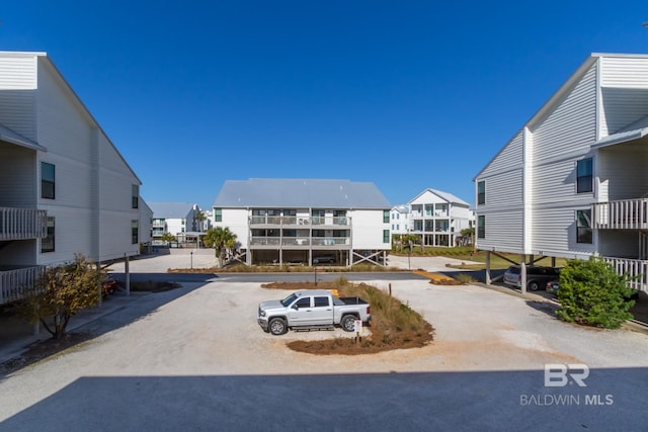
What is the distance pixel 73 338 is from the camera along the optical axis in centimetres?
1266

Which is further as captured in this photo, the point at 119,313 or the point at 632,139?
the point at 119,313

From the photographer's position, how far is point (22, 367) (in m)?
9.93

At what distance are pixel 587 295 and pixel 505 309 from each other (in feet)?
13.8

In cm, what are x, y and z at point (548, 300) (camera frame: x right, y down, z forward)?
(1329, 504, 1923)

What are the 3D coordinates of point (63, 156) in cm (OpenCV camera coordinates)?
(-1205, -276, 1501)

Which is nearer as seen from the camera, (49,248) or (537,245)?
(49,248)

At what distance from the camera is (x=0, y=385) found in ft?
28.4

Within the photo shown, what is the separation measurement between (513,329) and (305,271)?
21.7 meters

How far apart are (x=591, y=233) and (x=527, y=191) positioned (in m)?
4.68

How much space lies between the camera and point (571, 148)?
54.8ft

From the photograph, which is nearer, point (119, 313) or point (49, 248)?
point (49, 248)

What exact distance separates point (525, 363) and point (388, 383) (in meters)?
4.73

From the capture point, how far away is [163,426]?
270 inches

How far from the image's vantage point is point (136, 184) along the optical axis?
22078mm

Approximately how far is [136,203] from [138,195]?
28.4 inches

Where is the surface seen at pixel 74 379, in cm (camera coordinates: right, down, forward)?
(-694, 456, 903)

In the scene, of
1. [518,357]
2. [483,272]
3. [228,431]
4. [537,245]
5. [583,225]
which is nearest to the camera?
[228,431]

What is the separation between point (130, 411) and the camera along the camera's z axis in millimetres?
7441

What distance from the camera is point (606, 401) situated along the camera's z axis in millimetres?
7875

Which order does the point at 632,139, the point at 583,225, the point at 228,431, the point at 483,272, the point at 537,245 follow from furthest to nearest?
the point at 483,272 → the point at 537,245 → the point at 583,225 → the point at 632,139 → the point at 228,431

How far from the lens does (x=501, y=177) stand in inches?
872

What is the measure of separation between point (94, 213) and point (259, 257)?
22683mm
